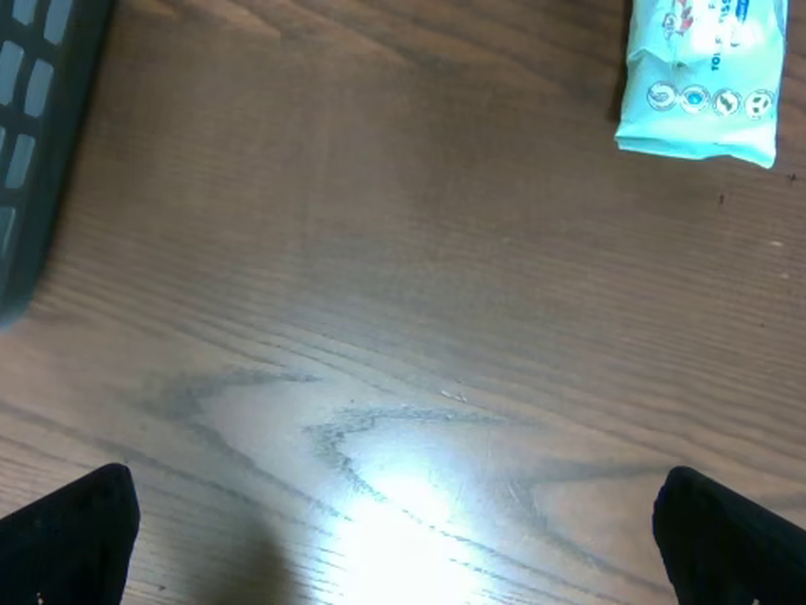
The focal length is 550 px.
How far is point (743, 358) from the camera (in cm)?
30.1
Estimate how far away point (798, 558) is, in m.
0.064
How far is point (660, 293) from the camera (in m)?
0.301
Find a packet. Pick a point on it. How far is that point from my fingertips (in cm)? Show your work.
Where the fingertips would meet: at (384, 497), depth ≈ 9.5 cm
Packet: at (707, 47), depth ≈ 25.6 cm
Ahead = object depth - fingertip depth = 25.6 - 9.5 = 16.1 cm
Right of the fingertips ≈ 15.2 cm
Down from the fingertips ≈ -15.5 cm
Total distance = √(ahead² + right² + down²) = √(16.1² + 15.2² + (-15.5)²) = 27.0 cm
